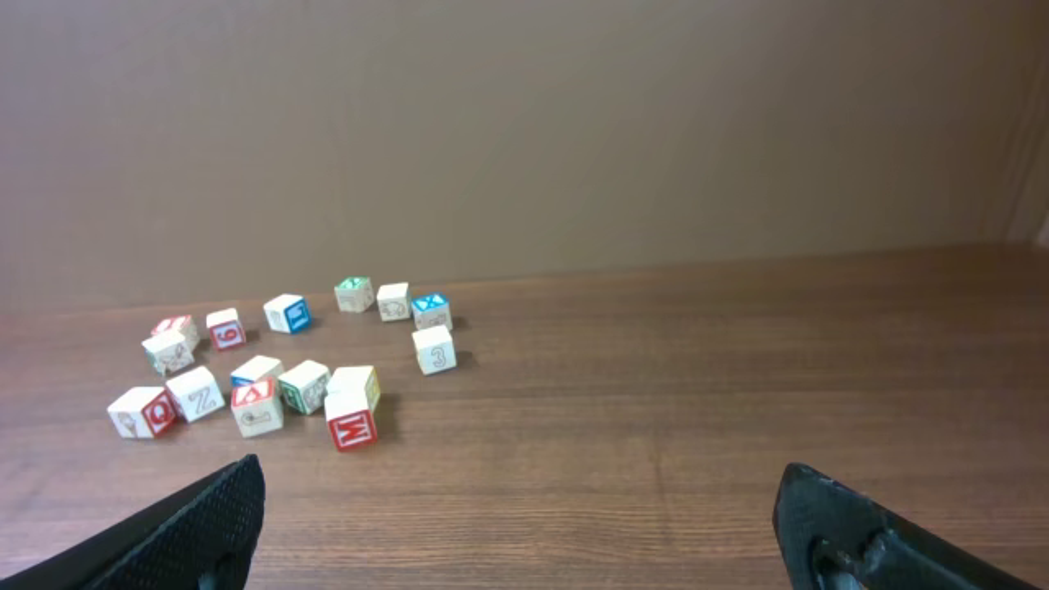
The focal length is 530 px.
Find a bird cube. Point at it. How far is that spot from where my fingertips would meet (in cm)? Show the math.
Where the fingertips would meet: pixel (518, 489), depth ≈ 9.5 cm
Bird cube: pixel (194, 390), depth ≈ 43.0 cm
Forward = object depth - fingertip depth = 43.0 - 9.5 = 33.5 cm
Right of the fingertips ≈ -26.5 cm
Down from the fingertips ≈ 4.4 cm
Straight-line distance = √(forward² + right² + down²) = √(33.5² + (-26.5)² + 4.4²) = 42.9 cm
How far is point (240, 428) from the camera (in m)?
0.419
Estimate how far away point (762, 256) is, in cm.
61.9
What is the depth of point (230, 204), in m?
0.610
